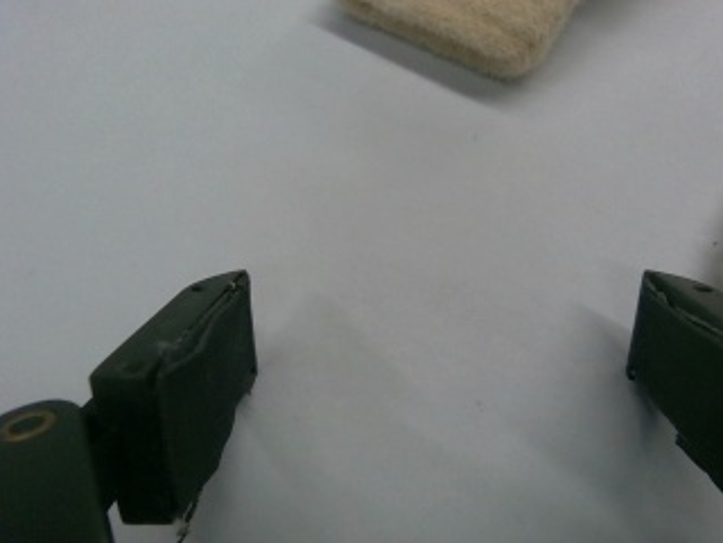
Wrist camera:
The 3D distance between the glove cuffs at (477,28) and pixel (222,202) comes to 0.084 m.
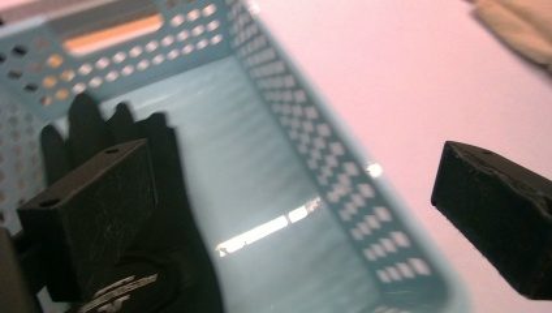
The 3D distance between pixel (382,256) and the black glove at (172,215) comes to 0.137 m.
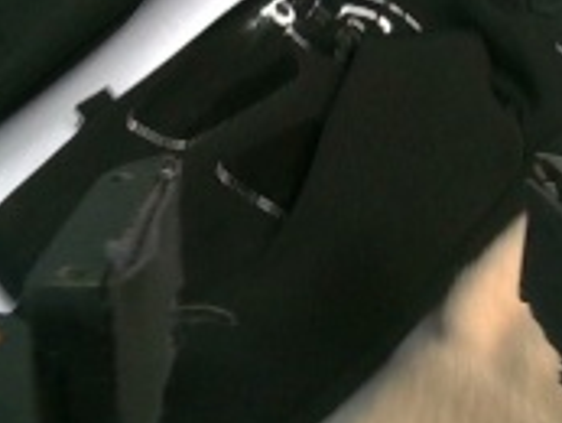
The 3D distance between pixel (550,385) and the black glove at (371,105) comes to 0.074 m.
